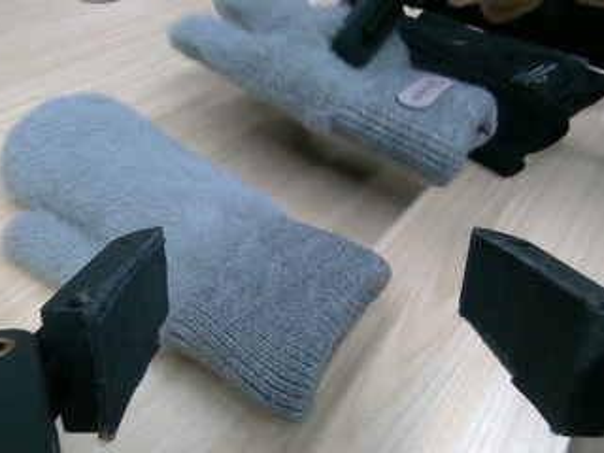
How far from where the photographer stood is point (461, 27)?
411 millimetres

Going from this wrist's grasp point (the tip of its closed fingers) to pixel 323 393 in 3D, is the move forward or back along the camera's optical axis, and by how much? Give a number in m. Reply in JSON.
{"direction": "forward", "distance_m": 0.056}

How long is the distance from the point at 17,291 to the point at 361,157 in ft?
0.70

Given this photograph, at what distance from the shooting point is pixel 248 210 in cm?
20.0

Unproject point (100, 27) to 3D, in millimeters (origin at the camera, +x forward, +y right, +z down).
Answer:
(374, -190, -188)

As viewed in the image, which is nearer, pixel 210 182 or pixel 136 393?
pixel 136 393

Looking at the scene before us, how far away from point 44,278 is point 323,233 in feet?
0.44

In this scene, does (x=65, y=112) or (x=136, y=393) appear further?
(x=65, y=112)

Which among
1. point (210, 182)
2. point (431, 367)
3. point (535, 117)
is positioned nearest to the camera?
point (431, 367)

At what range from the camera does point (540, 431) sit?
0.558 ft

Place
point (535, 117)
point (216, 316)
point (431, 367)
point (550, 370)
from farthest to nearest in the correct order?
1. point (535, 117)
2. point (431, 367)
3. point (216, 316)
4. point (550, 370)

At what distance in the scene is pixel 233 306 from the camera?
0.16 meters

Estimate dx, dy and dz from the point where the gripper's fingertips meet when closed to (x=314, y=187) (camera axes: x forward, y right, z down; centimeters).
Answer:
(14.0, 0.4, -3.1)

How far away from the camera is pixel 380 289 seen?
0.605 ft

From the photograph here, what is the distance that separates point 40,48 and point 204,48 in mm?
219

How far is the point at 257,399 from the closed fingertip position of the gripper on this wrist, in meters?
0.07

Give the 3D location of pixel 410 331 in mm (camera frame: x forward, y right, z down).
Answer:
(194, 50, 49)

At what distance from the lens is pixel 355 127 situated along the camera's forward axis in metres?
0.20

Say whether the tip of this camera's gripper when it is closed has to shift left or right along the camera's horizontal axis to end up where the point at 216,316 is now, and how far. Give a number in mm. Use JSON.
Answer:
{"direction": "left", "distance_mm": 37}

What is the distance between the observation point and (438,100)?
19.9 centimetres

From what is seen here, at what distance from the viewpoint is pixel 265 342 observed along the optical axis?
0.498 ft

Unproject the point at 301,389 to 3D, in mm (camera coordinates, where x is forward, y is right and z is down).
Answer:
(146, -1, 58)

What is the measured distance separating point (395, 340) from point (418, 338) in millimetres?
11

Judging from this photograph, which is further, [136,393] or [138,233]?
[136,393]

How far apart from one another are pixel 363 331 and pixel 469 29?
353mm

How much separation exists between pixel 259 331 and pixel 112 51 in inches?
12.15

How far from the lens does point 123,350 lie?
73 mm
